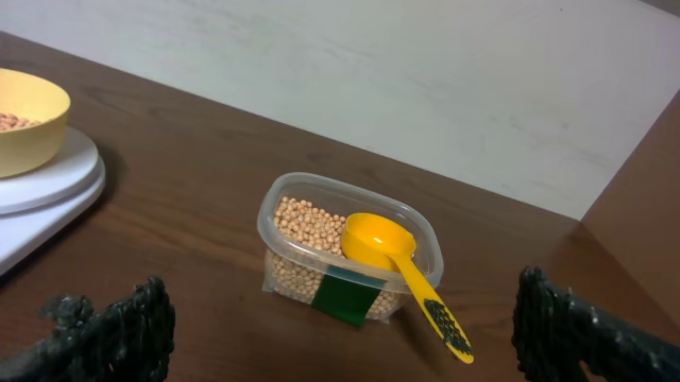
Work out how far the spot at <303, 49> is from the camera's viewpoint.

54 cm from the camera.

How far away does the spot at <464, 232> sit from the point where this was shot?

It's about 49 cm away.

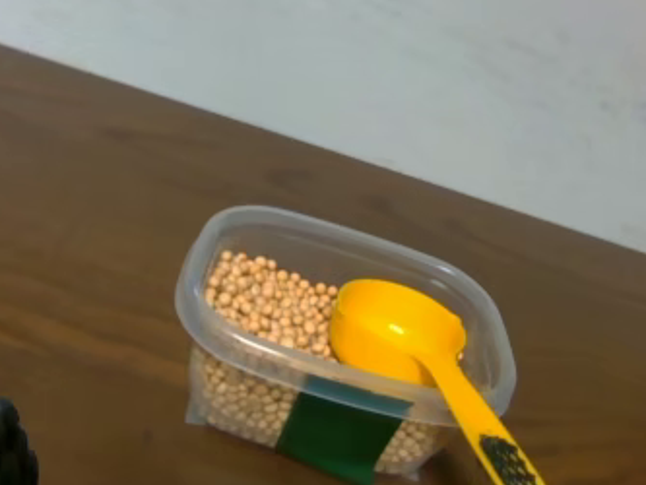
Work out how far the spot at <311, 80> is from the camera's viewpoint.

58 cm from the camera.

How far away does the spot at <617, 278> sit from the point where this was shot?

It's about 58 cm away.

